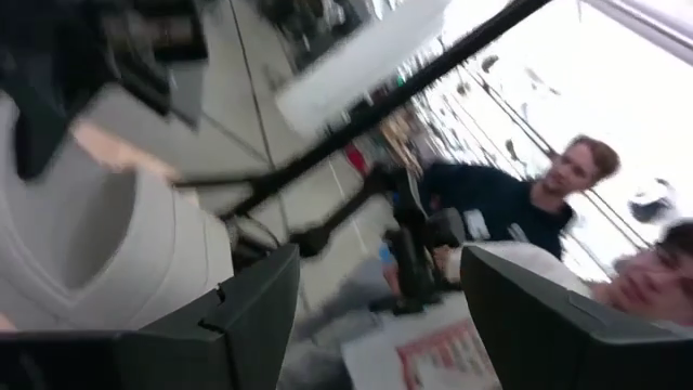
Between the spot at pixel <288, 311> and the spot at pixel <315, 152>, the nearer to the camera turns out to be the spot at pixel <288, 311>.
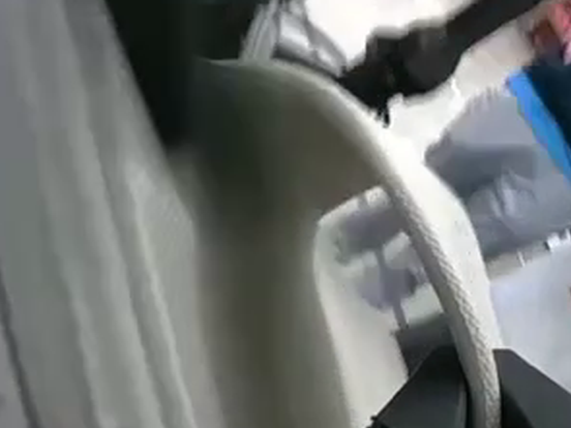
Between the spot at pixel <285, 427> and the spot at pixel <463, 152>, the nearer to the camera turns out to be the spot at pixel <285, 427>.
